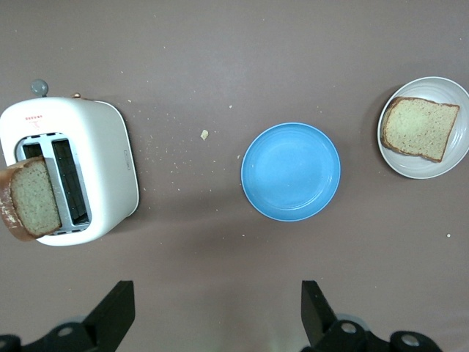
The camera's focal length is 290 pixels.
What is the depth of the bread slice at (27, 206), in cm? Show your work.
True size ≈ 10.2 cm
Edge pixels: (16, 163), (36, 237)
Apparent size = √((36 - 16)² + (237 - 163)²) = 77 px
Depth = focal length × true size / apparent size = 290 × 10.2 / 77 = 38.4 cm
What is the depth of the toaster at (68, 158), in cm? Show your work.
True size ≈ 21.4 cm
Edge pixels: (53, 97), (89, 240)
Apparent size = √((89 - 53)² + (240 - 97)²) = 147 px
Depth = focal length × true size / apparent size = 290 × 21.4 / 147 = 42.2 cm
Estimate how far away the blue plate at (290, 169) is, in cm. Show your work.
True size ≈ 19.9 cm
Edge pixels: (290, 122), (290, 221)
Apparent size = 221 - 122 = 99 px
Depth = focal length × true size / apparent size = 290 × 19.9 / 99 = 58.3 cm
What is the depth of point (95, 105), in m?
0.465
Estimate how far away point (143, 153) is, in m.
0.568
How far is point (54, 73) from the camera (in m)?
0.534
